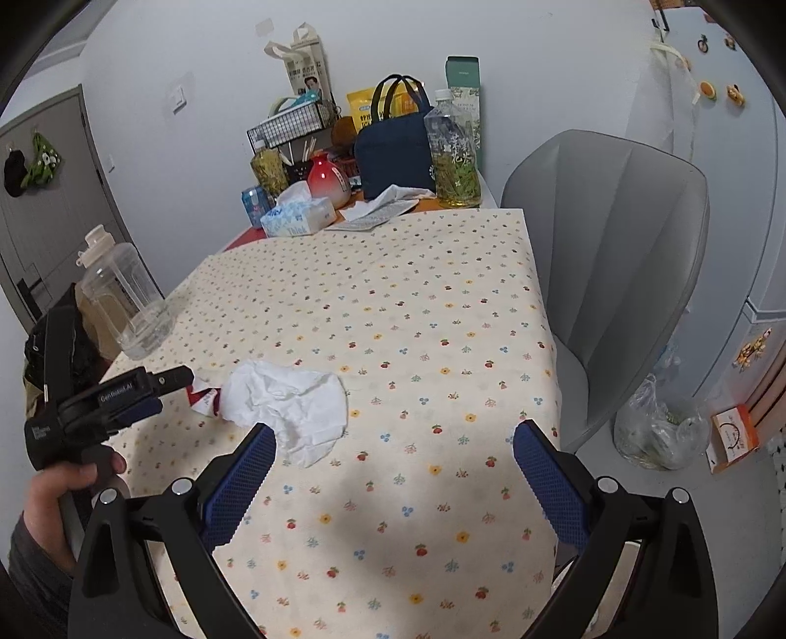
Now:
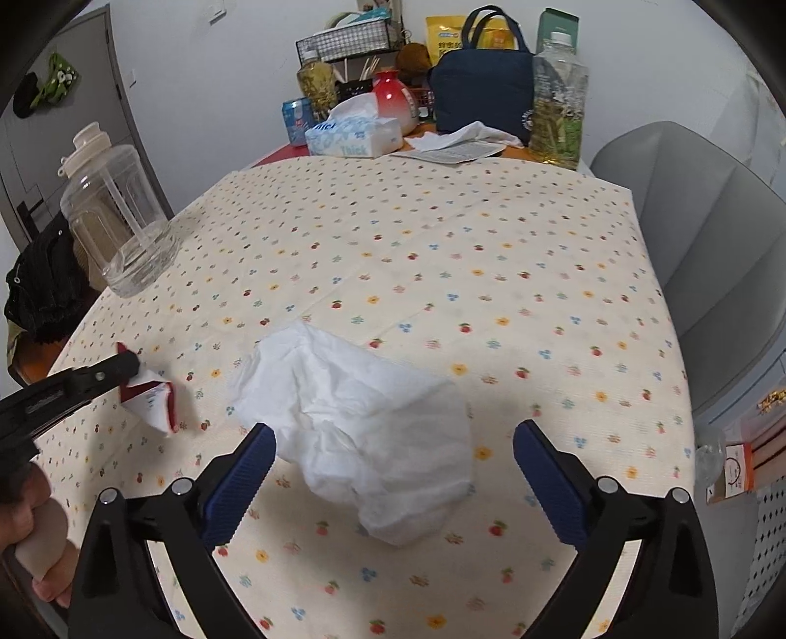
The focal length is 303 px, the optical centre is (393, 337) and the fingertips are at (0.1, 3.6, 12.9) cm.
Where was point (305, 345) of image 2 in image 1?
[252, 369]
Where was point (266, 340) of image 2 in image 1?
[235, 371]
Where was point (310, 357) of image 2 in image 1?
[256, 376]
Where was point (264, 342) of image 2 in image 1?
[234, 372]
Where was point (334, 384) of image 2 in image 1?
[267, 386]
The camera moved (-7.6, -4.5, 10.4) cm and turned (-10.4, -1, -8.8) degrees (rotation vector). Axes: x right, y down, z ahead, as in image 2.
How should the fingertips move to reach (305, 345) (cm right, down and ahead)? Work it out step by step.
Same point in image 1: (252, 369)
Lens distortion: small
With the camera's turn undone = (252, 369) rotated by (10.4, 1, 8.8) degrees = (259, 293)
Shift in y = 293 - 345 = -52 px
Pixels from centre = 293 - 337 = -44 px
Depth = (focal length * move down - pixels from centre * move ahead) / shift = (303 * (-4.5) - (-44) * 10.4) / (-52) = (-1363.5 - (-457.6)) / (-52) = -905.9 / (-52) = 17.4 cm
Right of the camera = (x - centre x) * depth / focal length = (305 - 393) * 17.4 / 303 = -5.1 cm
Down from the camera = (y - centre y) * depth / focal length = (345 - 337) * 17.4 / 303 = 0.5 cm
Offset = (right, down, depth) - fingertips = (-5.1, 0.5, 17.4) - (0.1, 3.6, 12.9) = (-5.2, -3.1, 4.5) cm
Is that point where the fingertips would close? no
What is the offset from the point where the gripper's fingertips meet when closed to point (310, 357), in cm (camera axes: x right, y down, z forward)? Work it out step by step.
Same point in image 1: (256, 376)
Lens distortion: small
With the camera's turn undone = (256, 376) rotated by (10.4, 1, 8.8) degrees = (262, 300)
Shift in y = 300 - 357 = -57 px
Pixels from centre = 300 - 337 = -37 px
Depth = (focal length * move down - pixels from centre * move ahead) / shift = (303 * (-4.5) - (-37) * 10.4) / (-57) = (-1363.5 - (-384.8)) / (-57) = -978.7 / (-57) = 17.2 cm
Right of the camera = (x - centre x) * depth / focal length = (310 - 393) * 17.2 / 303 = -4.7 cm
Down from the camera = (y - centre y) * depth / focal length = (357 - 337) * 17.2 / 303 = 1.1 cm
Offset = (right, down, depth) - fingertips = (-4.7, 1.1, 17.2) - (0.1, 3.6, 12.9) = (-4.8, -2.5, 4.3) cm
Is that point where the fingertips would close? no
